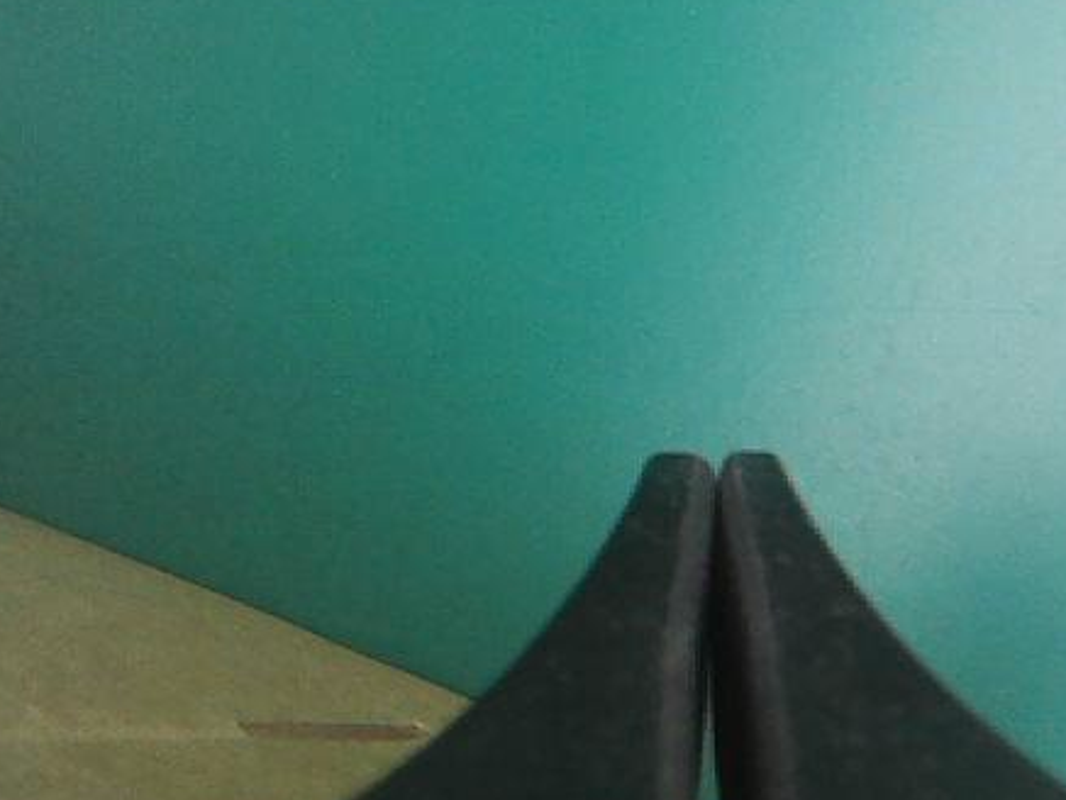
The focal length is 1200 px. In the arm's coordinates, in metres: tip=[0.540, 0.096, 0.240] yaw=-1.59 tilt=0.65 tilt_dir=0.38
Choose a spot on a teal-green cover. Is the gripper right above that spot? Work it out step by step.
Teal-green cover: pixel (947, 62)
Spot straight below the gripper: (904, 527)
Error right in the picture ≈ 0.013 m
Error up in the picture ≈ 0.112 m
Picture right, in the arm's axes = (cos(yaw), sin(yaw)) = (cos(-1.59), sin(-1.59)) = (-0.019, -1.000)
Picture up, in the arm's axes = (-sin(yaw), cos(yaw)) = (1.000, -0.019)
Move = error right × picture right + error up × picture up = 0.013 × (-0.019, -1.000) + 0.112 × (1.000, -0.019) = (0.112, -0.015) m
New position = tip + move = (0.540, 0.096) + (0.112, -0.015) = (0.652, 0.081) m
Length of the move = √(0.112² + (-0.015)²) = 0.113 m
Lined up (within 0.02 m)? 0.113 ≥ 0.02, so no
